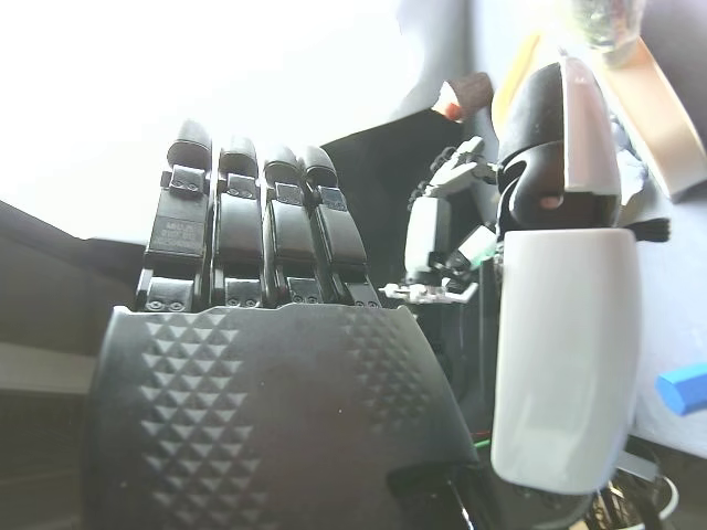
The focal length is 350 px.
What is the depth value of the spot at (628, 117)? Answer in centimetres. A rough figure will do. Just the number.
19

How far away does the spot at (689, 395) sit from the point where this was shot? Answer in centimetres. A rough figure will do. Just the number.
24

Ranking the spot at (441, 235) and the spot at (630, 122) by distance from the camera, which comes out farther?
spot at (441, 235)

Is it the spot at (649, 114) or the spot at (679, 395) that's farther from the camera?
spot at (679, 395)

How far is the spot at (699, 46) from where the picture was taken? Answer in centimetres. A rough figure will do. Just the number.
20

